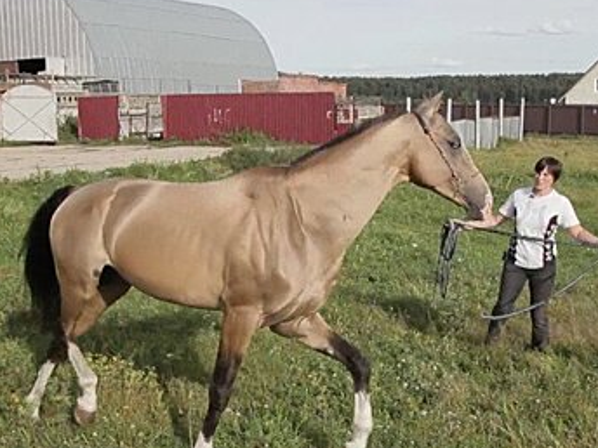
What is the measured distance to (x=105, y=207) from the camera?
532 cm

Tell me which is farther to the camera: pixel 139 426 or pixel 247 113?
pixel 247 113

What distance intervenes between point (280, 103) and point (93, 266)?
2974cm

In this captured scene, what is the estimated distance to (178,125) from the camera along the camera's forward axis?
3759cm

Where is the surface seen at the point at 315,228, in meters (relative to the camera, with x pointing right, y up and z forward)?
(0.09, -0.02, 4.64)

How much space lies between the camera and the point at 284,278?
4550 mm

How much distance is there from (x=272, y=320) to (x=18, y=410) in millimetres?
1905

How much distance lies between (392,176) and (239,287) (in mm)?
1064

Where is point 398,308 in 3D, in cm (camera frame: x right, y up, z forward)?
(98, -82, 809)

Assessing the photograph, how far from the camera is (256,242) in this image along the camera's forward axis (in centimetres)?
463

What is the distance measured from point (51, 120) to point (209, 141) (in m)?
7.59

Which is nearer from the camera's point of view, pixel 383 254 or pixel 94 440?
pixel 94 440

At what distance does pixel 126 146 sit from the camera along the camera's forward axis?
3422cm

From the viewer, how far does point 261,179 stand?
489 cm

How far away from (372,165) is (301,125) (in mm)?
29892

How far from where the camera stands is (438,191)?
4658mm

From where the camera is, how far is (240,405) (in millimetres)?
5522

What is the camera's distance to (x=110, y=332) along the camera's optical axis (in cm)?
722

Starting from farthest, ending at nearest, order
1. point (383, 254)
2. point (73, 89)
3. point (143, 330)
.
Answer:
point (73, 89) → point (383, 254) → point (143, 330)

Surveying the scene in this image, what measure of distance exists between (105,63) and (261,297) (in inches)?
1747

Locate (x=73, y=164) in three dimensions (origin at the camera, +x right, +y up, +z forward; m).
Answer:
(-6.37, 1.70, 24.12)

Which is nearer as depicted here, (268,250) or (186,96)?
(268,250)

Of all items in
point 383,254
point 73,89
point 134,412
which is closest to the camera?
point 134,412
